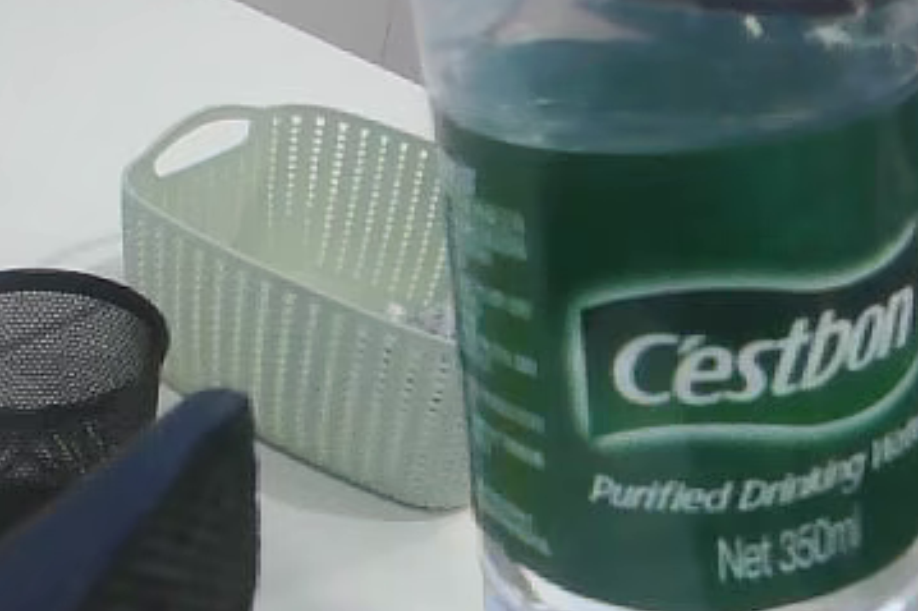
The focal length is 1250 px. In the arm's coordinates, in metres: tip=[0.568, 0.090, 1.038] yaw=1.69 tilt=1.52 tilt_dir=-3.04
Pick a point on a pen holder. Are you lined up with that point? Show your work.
Pen holder: pixel (14, 420)
Spot straight below the gripper: below the picture
Error right in the picture ~ -0.131 m
Error up in the picture ~ 0.212 m
Picture right, in the arm's axes = (cos(yaw), sin(yaw)) = (cos(1.69), sin(1.69)) = (-0.119, 0.993)
Picture up, in the arm's axes = (-sin(yaw), cos(yaw)) = (-0.993, -0.119)
Move = error right * picture right + error up * picture up = -0.131 * (-0.119, 0.993) + 0.212 * (-0.993, -0.119) = (-0.195, -0.155) m
Target = tip + move = (0.568, 0.090) + (-0.195, -0.155) = (0.373, -0.065) m
Distance to move = sqrt((-0.195)**2 + (-0.155)**2) = 0.249 m
Lined up (within 0.02 m)? 0.249 >= 0.02, so no
